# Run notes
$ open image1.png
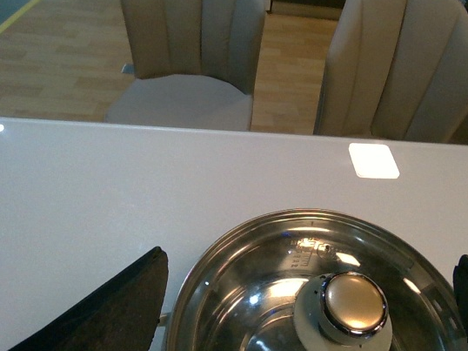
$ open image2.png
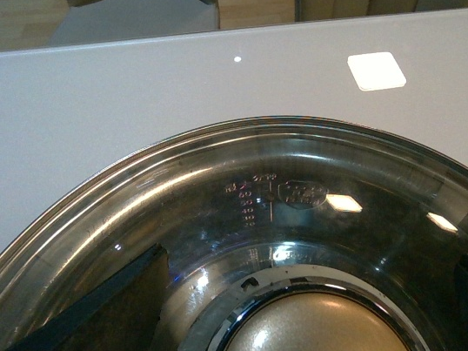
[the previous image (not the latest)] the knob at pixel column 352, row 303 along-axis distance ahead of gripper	3 inches
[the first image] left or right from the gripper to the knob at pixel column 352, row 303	Right
